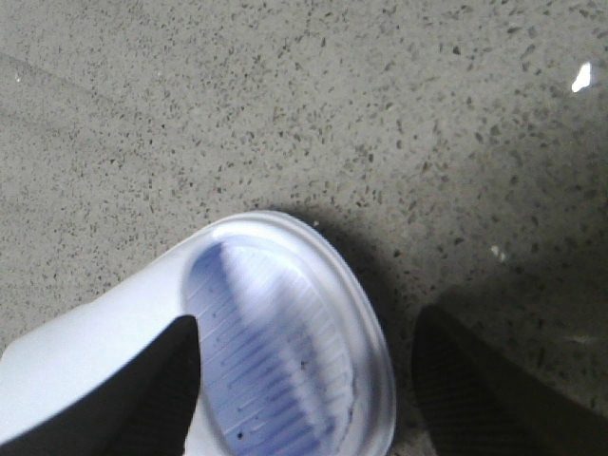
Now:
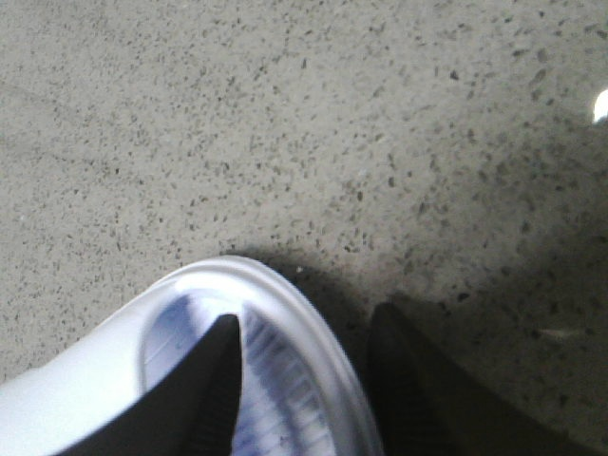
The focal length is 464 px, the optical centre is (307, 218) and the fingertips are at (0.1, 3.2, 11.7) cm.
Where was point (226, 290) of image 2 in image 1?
[259, 236]
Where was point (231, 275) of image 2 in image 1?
[263, 224]
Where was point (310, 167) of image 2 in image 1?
[327, 134]
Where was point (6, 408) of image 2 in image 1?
[60, 333]
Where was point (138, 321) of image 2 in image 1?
[180, 262]
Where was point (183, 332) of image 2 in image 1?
[216, 278]
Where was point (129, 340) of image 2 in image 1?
[171, 275]
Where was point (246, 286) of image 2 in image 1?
[278, 233]
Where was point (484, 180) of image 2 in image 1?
[480, 141]
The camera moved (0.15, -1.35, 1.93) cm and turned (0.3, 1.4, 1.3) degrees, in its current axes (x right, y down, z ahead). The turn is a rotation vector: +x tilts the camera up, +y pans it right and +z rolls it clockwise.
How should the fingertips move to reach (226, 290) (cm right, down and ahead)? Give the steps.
In image 1: (259, 236)
Lens distortion: small
Without the rotation = (259, 236) rotated by (-0.3, -1.4, -1.3) degrees = (248, 240)
Disparity in y = 240 − 290 = -50 px
Pixels from centre = 240 − 218 = 22 px
Depth = (focal length × move down − pixels from centre × move ahead) ÷ disparity = (464 × (-1.35) − 22 × 1.93) ÷ (-50) = (-626.4 − 42.46) ÷ (-50) = -668.86 ÷ (-50) = 13.4 cm
Right of the camera = (x − centre x) × depth ÷ focal length = (226 − 307) × 13.4 ÷ 464 = -2.3 cm
Down from the camera = (y − centre y) × depth ÷ focal length = (290 − 218) × 13.4 ÷ 464 = 2.1 cm
From the fingertips = (right, down, depth) − fingertips = (-2.3, 2.1, 13.4) − (0.1, 3.2, 11.7) = (-2.4, -1.1, 1.7) cm
If I closed now, would that point be between the fingertips? no
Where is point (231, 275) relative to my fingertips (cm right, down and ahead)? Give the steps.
In image 1: (263, 224)
Lens distortion: small
Without the rotation = (263, 224) rotated by (-0.3, -1.4, -1.3) degrees = (252, 228)
Disparity in y = 228 − 275 = -47 px
Pixels from centre = 228 − 218 = 10 px
Depth = (focal length × move down − pixels from centre × move ahead) ÷ disparity = (464 × (-1.35) − 10 × 1.93) ÷ (-47) = (-626.4 − 19.3) ÷ (-47) = -645.7 ÷ (-47) = 13.7 cm
Right of the camera = (x − centre x) × depth ÷ focal length = (231 − 307) × 13.7 ÷ 464 = -2.2 cm
Down from the camera = (y − centre y) × depth ÷ focal length = (275 − 218) × 13.7 ÷ 464 = 1.7 cm
From the fingertips = (right, down, depth) − fingertips = (-2.2, 1.7, 13.7) − (0.1, 3.2, 11.7) = (-2.3, -1.5, 2.0) cm
If I closed now, would that point be between the fingertips? no
